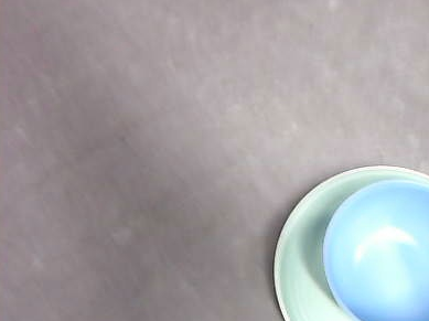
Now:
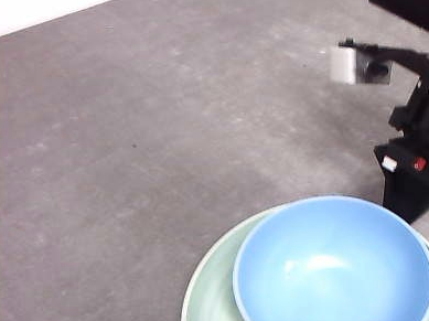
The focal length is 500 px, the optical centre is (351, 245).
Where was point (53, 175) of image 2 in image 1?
[40, 180]
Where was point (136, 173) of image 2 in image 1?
[128, 182]
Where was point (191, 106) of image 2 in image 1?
[183, 87]
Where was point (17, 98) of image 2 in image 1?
out of view
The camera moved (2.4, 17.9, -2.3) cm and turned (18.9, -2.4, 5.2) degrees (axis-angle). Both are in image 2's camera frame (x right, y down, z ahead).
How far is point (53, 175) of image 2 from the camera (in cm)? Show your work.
In image 1: (40, 180)
Lens distortion: small
Without the rotation = (40, 180) rotated by (-18.9, 2.4, -5.2) degrees = (65, 374)
Shift in y = 374 - 175 = 199 px
Pixels from centre = 374 - 245 = 129 px
Depth = (focal length * move down - pixels from centre * move ahead) / shift = (500 * 17.9 - 129 * (-2.3)) / 199 = (8950 - (-296.7)) / 199 = 9246.7 / 199 = 46.5 cm
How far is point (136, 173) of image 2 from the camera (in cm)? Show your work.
In image 1: (128, 182)
Lens distortion: small
Without the rotation = (128, 182) rotated by (-18.9, 2.4, -5.2) degrees = (151, 368)
Shift in y = 368 - 173 = 195 px
Pixels from centre = 368 - 245 = 123 px
Depth = (focal length * move down - pixels from centre * move ahead) / shift = (500 * 17.9 - 123 * (-2.3)) / 195 = (8950 - (-282.9)) / 195 = 9232.9 / 195 = 47.3 cm
